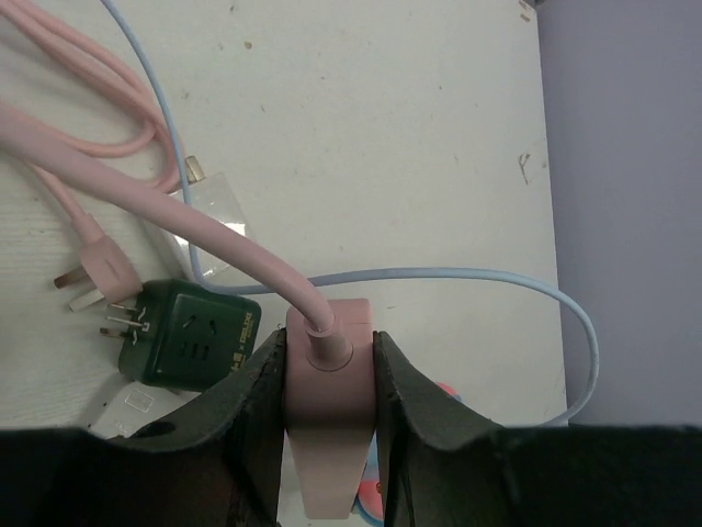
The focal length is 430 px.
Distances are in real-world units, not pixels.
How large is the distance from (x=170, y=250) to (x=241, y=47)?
16.7cm

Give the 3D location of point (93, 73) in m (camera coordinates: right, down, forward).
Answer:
(-0.151, -0.111, 0.242)

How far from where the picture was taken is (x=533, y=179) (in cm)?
64.4

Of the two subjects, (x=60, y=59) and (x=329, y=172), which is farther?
(x=329, y=172)

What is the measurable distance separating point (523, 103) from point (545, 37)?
197mm

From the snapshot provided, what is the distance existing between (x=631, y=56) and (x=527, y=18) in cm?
16.9

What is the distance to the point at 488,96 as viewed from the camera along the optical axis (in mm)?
563

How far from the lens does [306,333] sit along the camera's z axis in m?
0.118

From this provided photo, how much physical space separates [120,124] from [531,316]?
1.829ft

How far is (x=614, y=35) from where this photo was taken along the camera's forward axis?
65.9cm

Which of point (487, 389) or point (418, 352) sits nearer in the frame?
point (418, 352)

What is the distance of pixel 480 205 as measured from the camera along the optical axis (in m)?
0.537

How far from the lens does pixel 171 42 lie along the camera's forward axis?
0.924 feet

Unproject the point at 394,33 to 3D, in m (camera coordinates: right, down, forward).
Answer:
(0.037, -0.241, 0.438)

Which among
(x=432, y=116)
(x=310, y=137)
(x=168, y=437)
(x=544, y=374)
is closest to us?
(x=168, y=437)

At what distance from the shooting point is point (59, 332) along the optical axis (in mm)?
232

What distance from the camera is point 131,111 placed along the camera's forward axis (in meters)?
0.260

